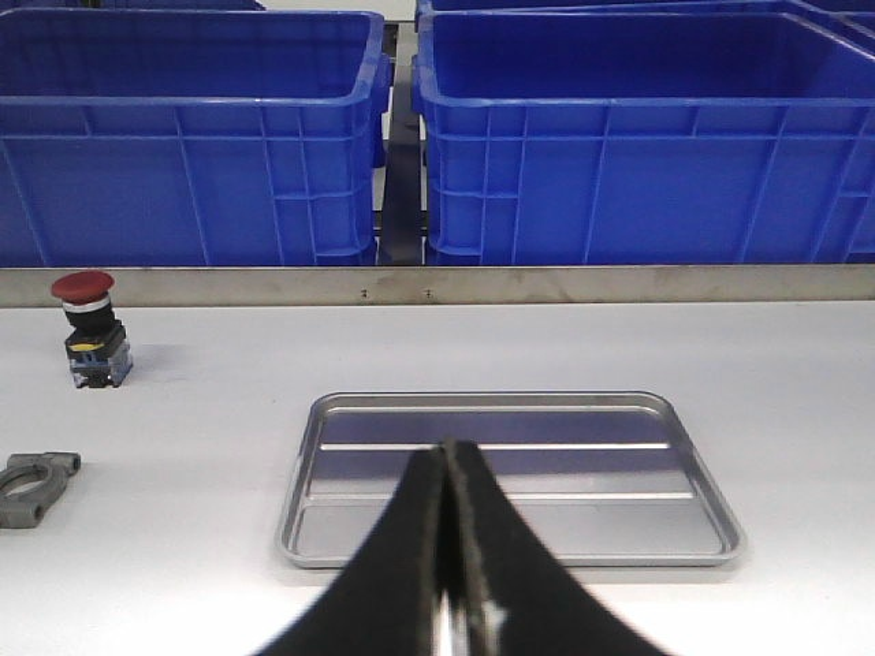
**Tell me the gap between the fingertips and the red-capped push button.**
Roughly 0.415 m.

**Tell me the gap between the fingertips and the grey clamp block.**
Roughly 0.330 m.

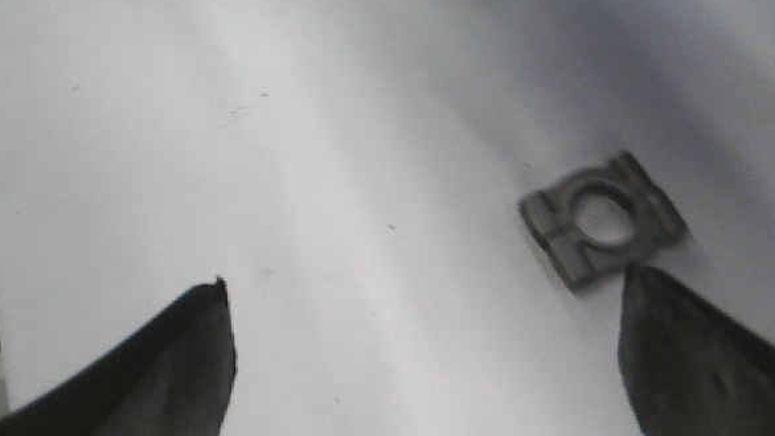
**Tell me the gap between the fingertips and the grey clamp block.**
Roughly 0.147 m.

